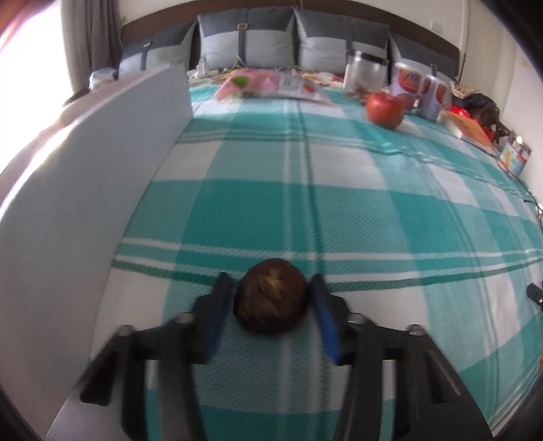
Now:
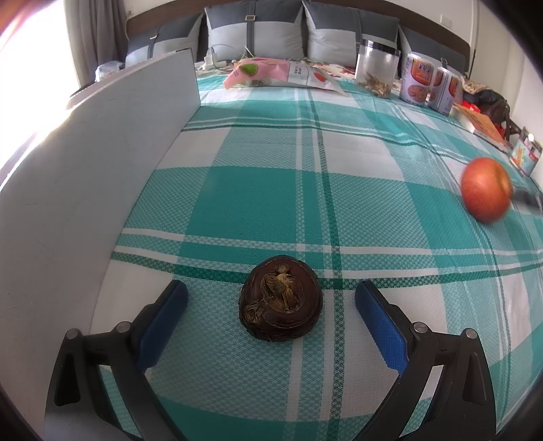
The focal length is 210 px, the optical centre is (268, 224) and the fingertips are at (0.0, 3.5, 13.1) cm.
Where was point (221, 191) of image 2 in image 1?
[214, 203]
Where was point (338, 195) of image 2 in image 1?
[323, 205]
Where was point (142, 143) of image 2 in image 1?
[139, 157]
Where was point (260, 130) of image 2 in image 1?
[251, 143]
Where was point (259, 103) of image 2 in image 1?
[250, 115]
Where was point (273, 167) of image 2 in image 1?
[262, 180]
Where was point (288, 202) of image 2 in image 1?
[276, 213]
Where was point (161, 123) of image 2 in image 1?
[156, 137]
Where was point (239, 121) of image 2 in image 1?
[231, 134]
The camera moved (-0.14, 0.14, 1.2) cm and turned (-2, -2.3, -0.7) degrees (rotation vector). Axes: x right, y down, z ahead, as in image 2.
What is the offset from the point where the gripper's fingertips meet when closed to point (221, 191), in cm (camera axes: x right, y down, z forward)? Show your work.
Same point in image 1: (214, 203)
Lens distortion: small
Corrected for the turn = (214, 203) rotated by (2, 2.3, 0.7) degrees = (223, 195)
Parallax in y = 195 − 191 = 4 px, too small to triangulate
Depth by eye ≈ 15.4 cm
Right of the camera = (x − centre x) × depth ÷ focal length = (221 − 268) × 15.4 ÷ 210 = -3.4 cm
Down from the camera = (y − centre y) × depth ÷ focal length = (191 − 224) × 15.4 ÷ 210 = -2.4 cm
Offset = (right, down, depth) − fingertips = (-3.4, -2.4, 15.4) − (0.0, 3.5, 13.1) = (-3.4, -5.9, 2.3) cm
Between the fingers? no
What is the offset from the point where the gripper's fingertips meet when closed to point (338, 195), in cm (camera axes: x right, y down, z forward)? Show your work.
Same point in image 1: (323, 205)
Lens distortion: small
Corrected for the turn = (323, 205) rotated by (2, 2.3, 0.7) degrees = (333, 198)
Parallax in x = 333 − 338 = -5 px, too small to triangulate
Depth by eye ≈ 15.0 cm
Right of the camera ≈ 5.2 cm
Down from the camera ≈ -2.2 cm
Offset = (right, down, depth) − fingertips = (5.2, -2.2, 15.0) − (0.0, 3.5, 13.1) = (5.2, -5.7, 1.9) cm
Between the fingers? no
